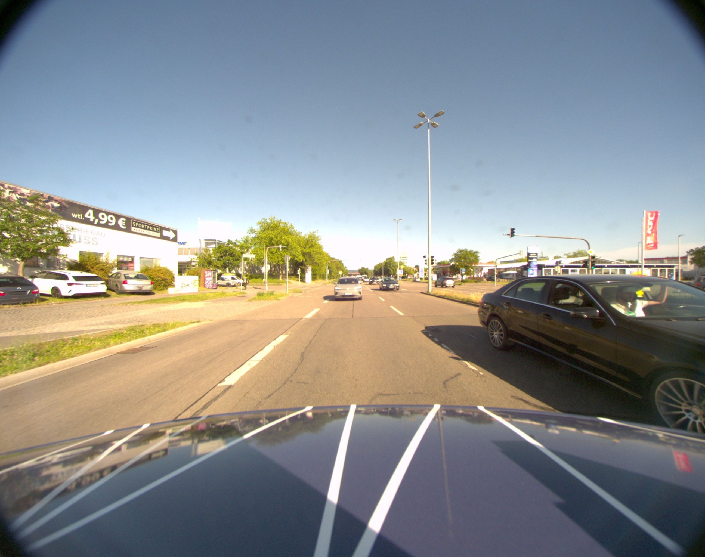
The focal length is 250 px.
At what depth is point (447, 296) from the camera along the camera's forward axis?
16.0m

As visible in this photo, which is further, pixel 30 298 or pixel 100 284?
pixel 100 284

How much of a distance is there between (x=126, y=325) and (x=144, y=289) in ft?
31.3

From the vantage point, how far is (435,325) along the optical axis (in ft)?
26.7

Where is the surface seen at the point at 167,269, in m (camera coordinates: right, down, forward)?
(-16.66, -1.03, 22.15)

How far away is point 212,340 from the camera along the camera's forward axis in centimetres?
698

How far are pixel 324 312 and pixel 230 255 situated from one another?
48094mm

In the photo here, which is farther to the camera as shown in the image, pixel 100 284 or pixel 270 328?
pixel 100 284

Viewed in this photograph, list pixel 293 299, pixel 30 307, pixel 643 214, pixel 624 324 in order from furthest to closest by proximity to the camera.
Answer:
pixel 643 214, pixel 293 299, pixel 30 307, pixel 624 324

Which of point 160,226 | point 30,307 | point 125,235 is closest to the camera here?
point 30,307

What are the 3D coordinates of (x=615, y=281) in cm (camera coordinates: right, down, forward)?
(5267, 11, 4982)

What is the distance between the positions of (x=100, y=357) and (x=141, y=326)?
3.81m

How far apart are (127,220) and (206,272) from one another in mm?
7417

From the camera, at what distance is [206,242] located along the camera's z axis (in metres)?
61.3

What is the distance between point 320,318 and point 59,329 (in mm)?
8141

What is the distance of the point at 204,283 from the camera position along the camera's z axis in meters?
25.7

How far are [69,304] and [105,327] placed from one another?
721 centimetres

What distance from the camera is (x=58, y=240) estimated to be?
13.3 meters

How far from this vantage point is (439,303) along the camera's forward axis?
13.9 metres

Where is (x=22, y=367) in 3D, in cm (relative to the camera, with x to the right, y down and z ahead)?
(-611, 159, 456)

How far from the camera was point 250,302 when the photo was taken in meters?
16.5

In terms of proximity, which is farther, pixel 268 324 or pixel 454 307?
pixel 454 307

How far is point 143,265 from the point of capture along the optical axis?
730 inches
